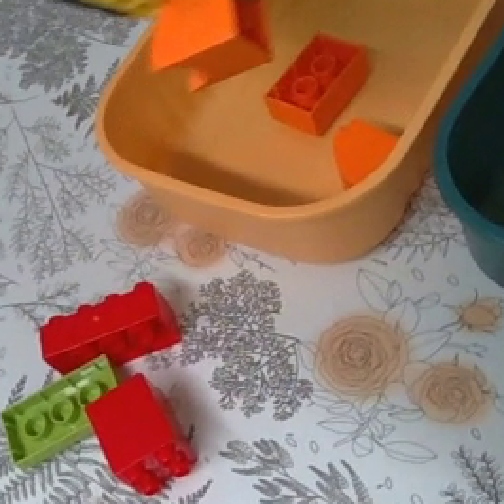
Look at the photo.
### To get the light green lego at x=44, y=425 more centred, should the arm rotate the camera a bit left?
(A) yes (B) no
A

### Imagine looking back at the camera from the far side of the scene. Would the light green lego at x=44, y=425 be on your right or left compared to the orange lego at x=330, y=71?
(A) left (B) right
B

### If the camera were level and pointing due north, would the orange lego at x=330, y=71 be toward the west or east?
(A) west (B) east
B

